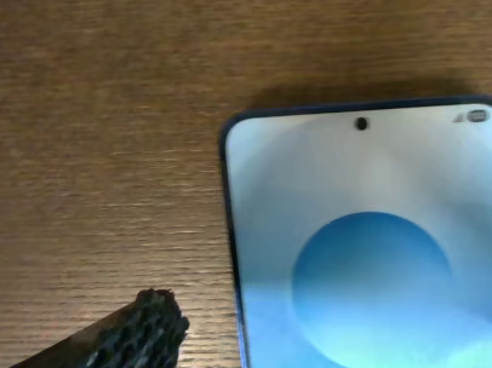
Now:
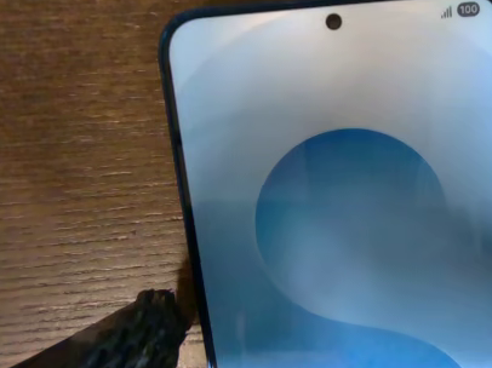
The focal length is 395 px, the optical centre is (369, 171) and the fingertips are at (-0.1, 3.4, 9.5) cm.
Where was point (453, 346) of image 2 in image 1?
out of view
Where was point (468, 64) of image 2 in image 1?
[476, 162]
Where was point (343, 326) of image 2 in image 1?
out of view
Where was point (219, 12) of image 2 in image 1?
[268, 114]
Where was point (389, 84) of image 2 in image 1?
[407, 176]
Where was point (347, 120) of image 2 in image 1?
[370, 205]
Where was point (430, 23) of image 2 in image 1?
[444, 127]
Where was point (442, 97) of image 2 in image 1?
[452, 189]
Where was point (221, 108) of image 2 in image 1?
[268, 191]
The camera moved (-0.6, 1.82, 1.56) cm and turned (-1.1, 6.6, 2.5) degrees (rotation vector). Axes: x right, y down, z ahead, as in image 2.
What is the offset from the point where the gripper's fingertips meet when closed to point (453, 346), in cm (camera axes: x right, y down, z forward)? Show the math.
Match in image 1: out of view, so can't triangulate
Estimated depth ≈ 9.6 cm
Right of the camera = (x - centre x) * depth / focal length = (453 - 369) * 9.6 / 395 = 2.0 cm
Down from the camera = (y - centre y) * depth / focal length = (346 - 171) * 9.6 / 395 = 4.3 cm
From the fingertips = (right, down, depth) - fingertips = (2.0, 4.3, 9.6) - (-0.1, 3.4, 9.5) = (2.1, 0.9, 0.1) cm
Is that point where the fingertips would close? maybe
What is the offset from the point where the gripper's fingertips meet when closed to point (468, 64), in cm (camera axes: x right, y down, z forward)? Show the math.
Match in image 1: (476, 162)
Lens distortion: small
With the camera's turn undone = (476, 162) rotated by (1.1, -6.6, -2.5) degrees = (428, 151)
Shift in y = 151 - 64 = 87 px
Pixels from centre = 151 - 171 = -20 px
Depth = (focal length * move down - pixels from centre * move ahead) / shift = (395 * 1.82 - (-20) * 1.56) / 87 = (718.9 - (-31.2)) / 87 = 750.1 / 87 = 8.6 cm
Right of the camera = (x - centre x) * depth / focal length = (468 - 369) * 8.6 / 395 = 2.2 cm
Down from the camera = (y - centre y) * depth / focal length = (64 - 171) * 8.6 / 395 = -2.3 cm
From the fingertips = (right, down, depth) - fingertips = (2.2, -2.3, 8.6) - (-0.1, 3.4, 9.5) = (2.3, -5.7, -0.9) cm
Is that point where the fingertips would close? no
